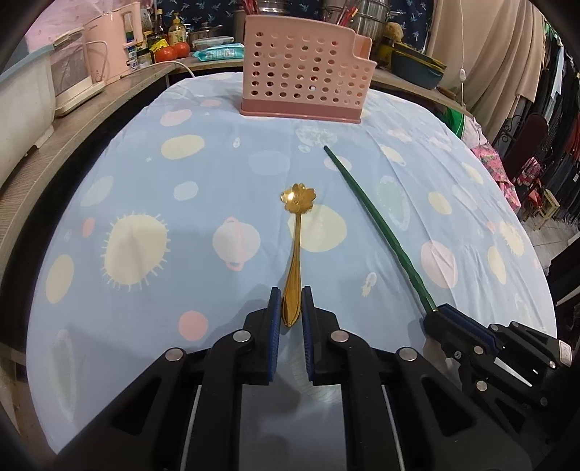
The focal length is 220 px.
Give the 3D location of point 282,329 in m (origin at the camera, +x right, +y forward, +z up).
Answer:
(-0.005, 0.125, -0.057)

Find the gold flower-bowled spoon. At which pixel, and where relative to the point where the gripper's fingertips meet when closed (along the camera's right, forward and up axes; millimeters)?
[295, 250], offset (4, 25, 24)

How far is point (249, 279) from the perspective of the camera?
0.463 ft

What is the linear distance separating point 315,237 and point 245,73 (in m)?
0.232

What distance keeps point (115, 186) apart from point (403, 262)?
0.922ft

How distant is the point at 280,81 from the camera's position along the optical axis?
0.783 feet

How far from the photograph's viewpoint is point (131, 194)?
0.559ft

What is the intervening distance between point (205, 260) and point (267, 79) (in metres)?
0.238

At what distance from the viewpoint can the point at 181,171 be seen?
0.194m

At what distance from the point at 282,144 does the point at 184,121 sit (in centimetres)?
14.6

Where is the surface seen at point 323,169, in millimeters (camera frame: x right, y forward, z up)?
(32, 215, 65)

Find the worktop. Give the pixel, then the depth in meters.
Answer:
(153, 181), 0.182 meters

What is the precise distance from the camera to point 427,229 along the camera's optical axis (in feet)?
0.607

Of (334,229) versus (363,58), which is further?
(363,58)

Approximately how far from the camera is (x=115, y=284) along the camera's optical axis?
0.398ft

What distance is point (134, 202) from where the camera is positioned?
0.166m

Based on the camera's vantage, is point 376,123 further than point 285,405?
Yes

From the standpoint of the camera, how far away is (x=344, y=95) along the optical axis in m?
0.265

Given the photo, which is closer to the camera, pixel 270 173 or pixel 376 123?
pixel 270 173
